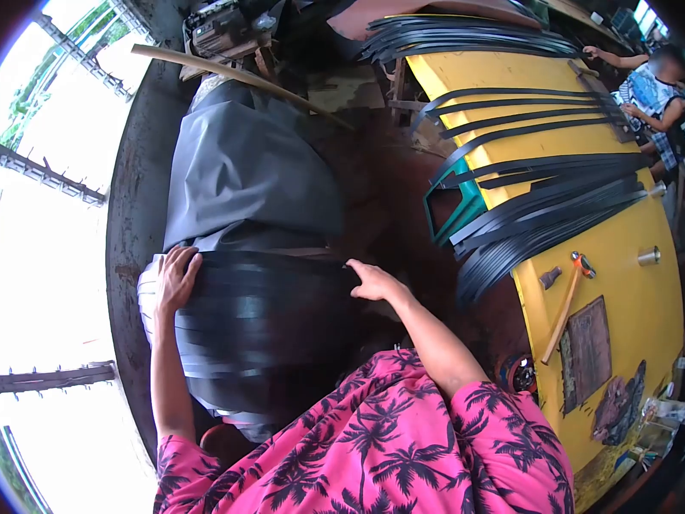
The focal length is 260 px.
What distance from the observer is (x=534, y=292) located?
562 millimetres

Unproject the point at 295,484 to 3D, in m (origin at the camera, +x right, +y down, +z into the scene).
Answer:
(-0.051, 0.235, 0.195)

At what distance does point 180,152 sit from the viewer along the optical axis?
2.422ft

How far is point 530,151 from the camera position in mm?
622

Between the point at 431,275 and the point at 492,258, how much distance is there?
0.666 meters

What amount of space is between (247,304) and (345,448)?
1.388 ft

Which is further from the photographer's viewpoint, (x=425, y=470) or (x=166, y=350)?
(x=166, y=350)

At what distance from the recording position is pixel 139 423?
1.636ft

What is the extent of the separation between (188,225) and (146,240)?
353mm

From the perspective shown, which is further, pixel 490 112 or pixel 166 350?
pixel 490 112

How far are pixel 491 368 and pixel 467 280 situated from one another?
89.3 cm

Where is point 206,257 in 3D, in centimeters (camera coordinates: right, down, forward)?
(-30.0, -0.2, 52.8)

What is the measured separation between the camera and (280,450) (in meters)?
0.274

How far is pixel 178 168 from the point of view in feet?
2.415

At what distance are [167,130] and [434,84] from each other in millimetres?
1322

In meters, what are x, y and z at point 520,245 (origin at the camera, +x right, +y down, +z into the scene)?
(0.465, -0.037, 0.579)

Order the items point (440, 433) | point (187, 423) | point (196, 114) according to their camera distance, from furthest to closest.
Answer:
point (196, 114) → point (187, 423) → point (440, 433)

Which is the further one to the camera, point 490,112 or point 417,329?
point 490,112

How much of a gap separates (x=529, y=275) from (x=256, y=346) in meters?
0.729

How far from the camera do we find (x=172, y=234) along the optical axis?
70.7 centimetres

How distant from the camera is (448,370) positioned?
34.8cm

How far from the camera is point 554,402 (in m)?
0.482

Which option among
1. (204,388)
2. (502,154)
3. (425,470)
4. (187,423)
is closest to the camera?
(425,470)
